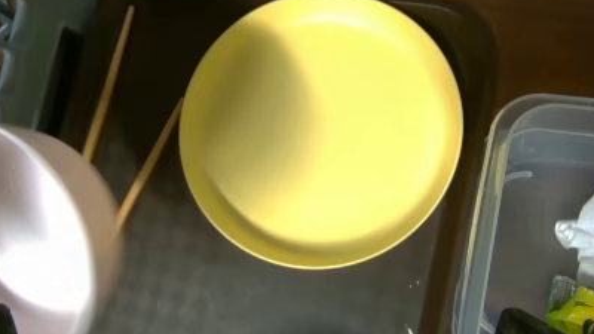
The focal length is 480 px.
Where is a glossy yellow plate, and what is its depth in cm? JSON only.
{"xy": [322, 120], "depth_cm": 33.5}
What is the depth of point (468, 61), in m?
0.316
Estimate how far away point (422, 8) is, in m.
0.329
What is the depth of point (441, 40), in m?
0.322
